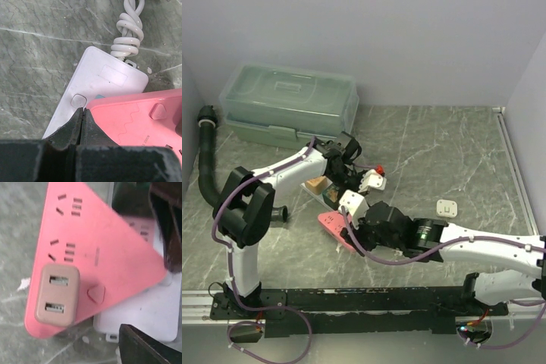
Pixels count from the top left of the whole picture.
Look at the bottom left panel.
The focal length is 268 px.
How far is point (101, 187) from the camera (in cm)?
30.4
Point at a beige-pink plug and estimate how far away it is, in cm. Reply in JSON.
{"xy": [57, 296], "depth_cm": 18.1}
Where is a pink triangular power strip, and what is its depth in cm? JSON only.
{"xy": [83, 229], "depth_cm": 23.4}
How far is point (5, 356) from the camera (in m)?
0.28
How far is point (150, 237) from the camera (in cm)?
26.7
